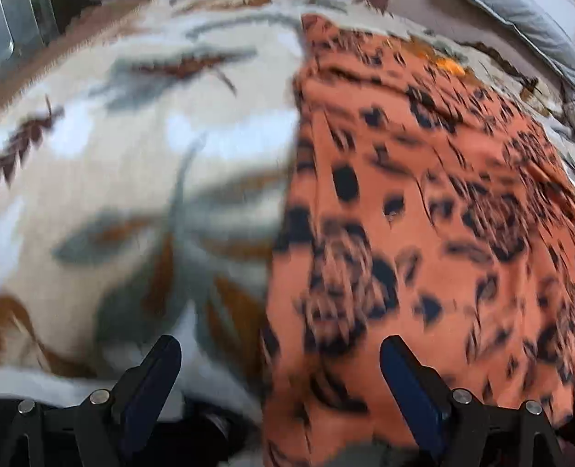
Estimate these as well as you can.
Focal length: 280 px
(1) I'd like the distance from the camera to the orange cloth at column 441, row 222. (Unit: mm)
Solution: 157 mm
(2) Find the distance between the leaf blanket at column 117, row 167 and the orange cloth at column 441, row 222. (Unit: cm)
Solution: 20.3 cm
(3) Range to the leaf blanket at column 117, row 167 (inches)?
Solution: 5.9 in
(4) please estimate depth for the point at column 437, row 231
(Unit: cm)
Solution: 15.4 cm
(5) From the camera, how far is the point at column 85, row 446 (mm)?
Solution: 39 mm
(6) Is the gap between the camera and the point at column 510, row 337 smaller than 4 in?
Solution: No
